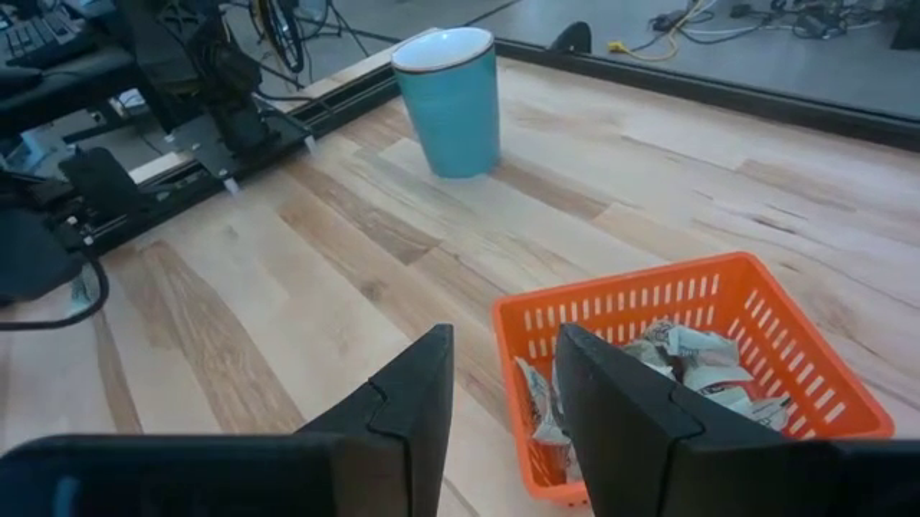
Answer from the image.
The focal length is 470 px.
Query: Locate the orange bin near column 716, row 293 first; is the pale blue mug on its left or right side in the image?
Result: left
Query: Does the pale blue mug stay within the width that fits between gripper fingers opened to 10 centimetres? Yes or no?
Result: yes
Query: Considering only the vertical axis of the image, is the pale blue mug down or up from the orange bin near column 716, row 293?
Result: up
